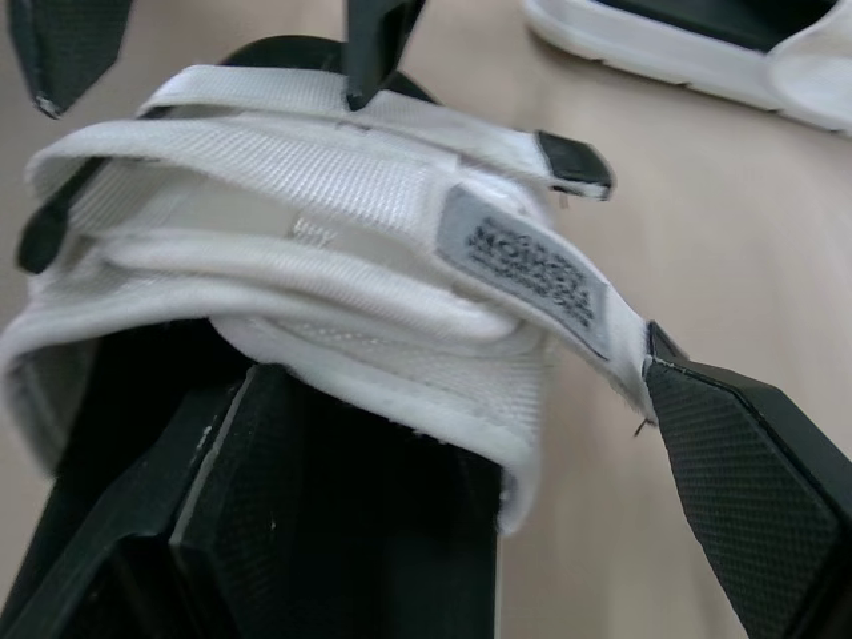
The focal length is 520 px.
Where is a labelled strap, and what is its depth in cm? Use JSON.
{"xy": [294, 92], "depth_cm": 9.5}
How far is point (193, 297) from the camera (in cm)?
8.0
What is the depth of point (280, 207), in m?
0.082
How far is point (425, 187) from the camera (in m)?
0.088
